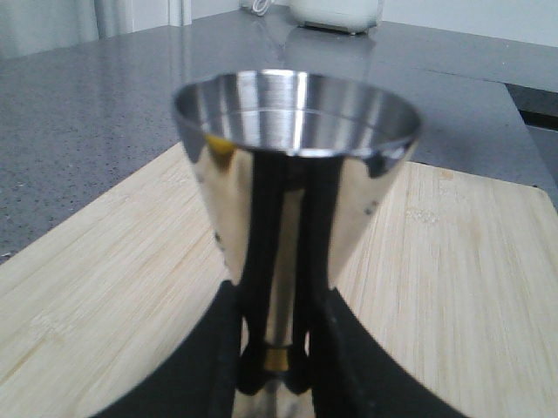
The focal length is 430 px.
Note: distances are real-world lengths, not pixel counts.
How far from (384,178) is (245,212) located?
0.024 meters

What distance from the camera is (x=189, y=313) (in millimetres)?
186

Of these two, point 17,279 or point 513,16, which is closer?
point 17,279

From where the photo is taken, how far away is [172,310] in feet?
0.613

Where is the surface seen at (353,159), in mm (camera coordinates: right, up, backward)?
(11, 5, -64)

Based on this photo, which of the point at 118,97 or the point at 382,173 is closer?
the point at 382,173

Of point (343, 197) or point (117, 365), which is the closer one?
point (343, 197)

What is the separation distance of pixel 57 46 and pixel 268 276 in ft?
2.149

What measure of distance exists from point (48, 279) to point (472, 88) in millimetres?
653

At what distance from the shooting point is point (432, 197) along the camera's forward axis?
0.982 feet

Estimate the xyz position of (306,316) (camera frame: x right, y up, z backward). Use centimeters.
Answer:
(0.6, -2.7, -9.2)

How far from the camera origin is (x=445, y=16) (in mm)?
1198

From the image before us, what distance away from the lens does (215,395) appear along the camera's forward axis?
0.066 meters

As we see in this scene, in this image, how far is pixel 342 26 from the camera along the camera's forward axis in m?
0.951

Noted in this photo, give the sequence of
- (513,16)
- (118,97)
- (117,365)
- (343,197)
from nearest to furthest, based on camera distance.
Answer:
(343,197), (117,365), (118,97), (513,16)

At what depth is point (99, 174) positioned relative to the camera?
12.44 inches

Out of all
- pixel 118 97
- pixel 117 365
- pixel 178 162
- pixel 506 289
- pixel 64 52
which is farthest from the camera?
pixel 64 52

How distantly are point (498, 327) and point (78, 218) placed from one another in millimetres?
218

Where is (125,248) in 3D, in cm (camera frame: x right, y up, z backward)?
(-7.8, -2.9, -21.9)

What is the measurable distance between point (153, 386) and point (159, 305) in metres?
0.128

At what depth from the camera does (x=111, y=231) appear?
230mm

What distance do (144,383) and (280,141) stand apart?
66 millimetres

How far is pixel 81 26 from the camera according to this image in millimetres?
647
